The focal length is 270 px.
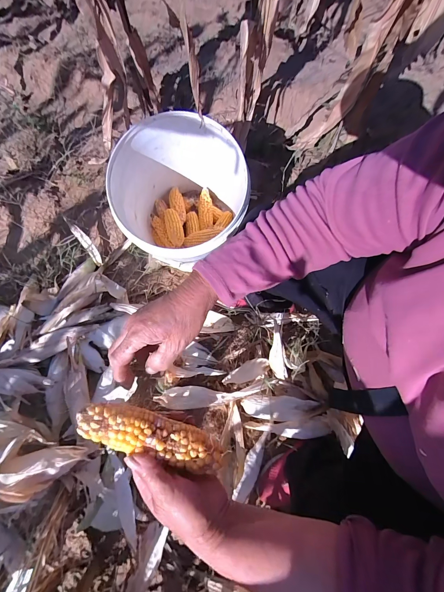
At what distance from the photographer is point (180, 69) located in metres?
1.16

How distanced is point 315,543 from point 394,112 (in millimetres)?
1423

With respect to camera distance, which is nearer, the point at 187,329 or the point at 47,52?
the point at 187,329

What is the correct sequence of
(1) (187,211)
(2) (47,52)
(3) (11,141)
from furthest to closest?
(2) (47,52), (3) (11,141), (1) (187,211)

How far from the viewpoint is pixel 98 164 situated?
1.00m

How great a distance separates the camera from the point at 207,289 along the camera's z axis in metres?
0.30

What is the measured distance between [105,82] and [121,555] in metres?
1.35

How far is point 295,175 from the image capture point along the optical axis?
1044mm

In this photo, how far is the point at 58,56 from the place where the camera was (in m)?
1.12

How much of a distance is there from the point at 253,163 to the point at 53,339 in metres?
0.89

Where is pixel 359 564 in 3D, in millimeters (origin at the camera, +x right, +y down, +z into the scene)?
(127, 250, 257)

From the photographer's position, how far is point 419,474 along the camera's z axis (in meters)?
0.31

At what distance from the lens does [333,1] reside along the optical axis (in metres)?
1.41

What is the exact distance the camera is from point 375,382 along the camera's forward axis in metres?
0.34

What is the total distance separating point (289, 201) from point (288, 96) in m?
1.03

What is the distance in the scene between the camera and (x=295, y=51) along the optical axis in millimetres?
1334

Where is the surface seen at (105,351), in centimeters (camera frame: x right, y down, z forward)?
(-34.7, 16.4, 79.9)

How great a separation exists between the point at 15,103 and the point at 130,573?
1.74m

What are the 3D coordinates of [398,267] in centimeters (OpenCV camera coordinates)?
(18.2, -2.9, 28.2)

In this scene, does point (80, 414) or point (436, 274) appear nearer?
point (436, 274)

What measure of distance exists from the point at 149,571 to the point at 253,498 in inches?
11.06

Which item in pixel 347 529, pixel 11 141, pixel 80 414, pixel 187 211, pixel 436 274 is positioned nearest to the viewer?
pixel 436 274

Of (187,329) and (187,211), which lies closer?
(187,329)
